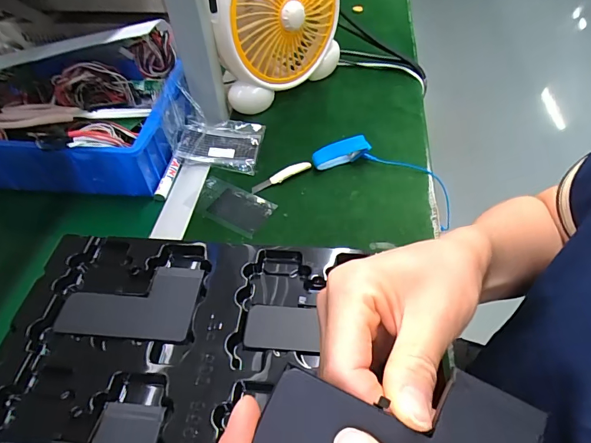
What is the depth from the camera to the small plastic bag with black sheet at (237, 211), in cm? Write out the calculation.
Edges: (204, 184), (270, 216)
True span parallel to the image plane ≈ 9.3 cm
Apparent span = √((270 - 204)² + (216 - 184)²) = 73 px
Focal length ≈ 390 px
Depth = focal length · true span / apparent span = 390 · 9.3 / 73 = 49.7 cm
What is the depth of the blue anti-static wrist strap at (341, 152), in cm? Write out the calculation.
Edges: (312, 162), (369, 143)
True span parallel to the image plane ≈ 8.0 cm
Apparent span = √((369 - 312)² + (162 - 143)²) = 60 px
Depth = focal length · true span / apparent span = 390 · 8.0 / 60 = 52.0 cm
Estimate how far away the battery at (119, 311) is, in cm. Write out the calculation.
Edges: (68, 297), (195, 307)
True span parallel to the image plane ≈ 9.4 cm
Apparent span = √((195 - 68)² + (307 - 297)²) = 127 px
Depth = focal length · true span / apparent span = 390 · 9.4 / 127 = 28.9 cm
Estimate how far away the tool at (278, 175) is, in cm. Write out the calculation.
Edges: (251, 191), (309, 162)
True span parallel to the image plane ≈ 8.6 cm
Apparent span = √((309 - 251)² + (191 - 162)²) = 65 px
Depth = focal length · true span / apparent span = 390 · 8.6 / 65 = 51.6 cm
